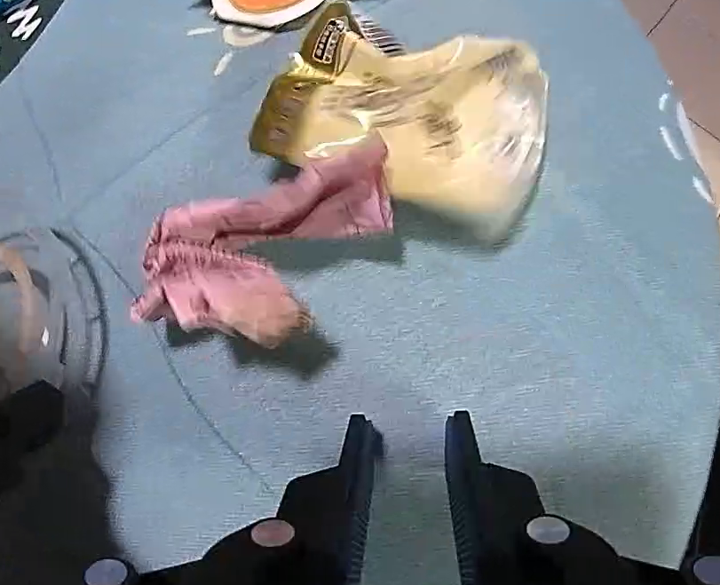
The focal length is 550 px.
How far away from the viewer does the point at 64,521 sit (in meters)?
0.131

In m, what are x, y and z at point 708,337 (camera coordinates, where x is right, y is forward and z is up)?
(0.096, 0.129, -0.013)

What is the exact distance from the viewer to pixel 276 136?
0.138m

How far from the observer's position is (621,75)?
161 millimetres

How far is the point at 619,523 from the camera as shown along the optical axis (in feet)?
0.382

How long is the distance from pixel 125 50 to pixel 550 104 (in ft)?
0.540

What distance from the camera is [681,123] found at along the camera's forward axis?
0.502ft

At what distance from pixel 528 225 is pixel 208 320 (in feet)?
0.291

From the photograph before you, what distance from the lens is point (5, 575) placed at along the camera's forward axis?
126 millimetres

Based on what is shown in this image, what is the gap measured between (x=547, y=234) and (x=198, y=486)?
116mm

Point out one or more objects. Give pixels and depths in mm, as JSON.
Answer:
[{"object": "yellow snack bag", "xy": [436, 122], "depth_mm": 128}, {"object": "round teal table", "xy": [498, 363], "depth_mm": 134}]

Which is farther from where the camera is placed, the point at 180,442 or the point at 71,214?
the point at 71,214

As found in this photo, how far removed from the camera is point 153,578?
0.074 m

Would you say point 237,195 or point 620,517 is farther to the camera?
point 237,195

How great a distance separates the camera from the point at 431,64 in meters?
0.130

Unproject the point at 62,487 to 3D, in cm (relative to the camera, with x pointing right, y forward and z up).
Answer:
(-8.8, 13.5, -5.6)

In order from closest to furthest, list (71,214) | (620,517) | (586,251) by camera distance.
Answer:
1. (620,517)
2. (586,251)
3. (71,214)

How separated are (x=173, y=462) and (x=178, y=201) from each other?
78mm
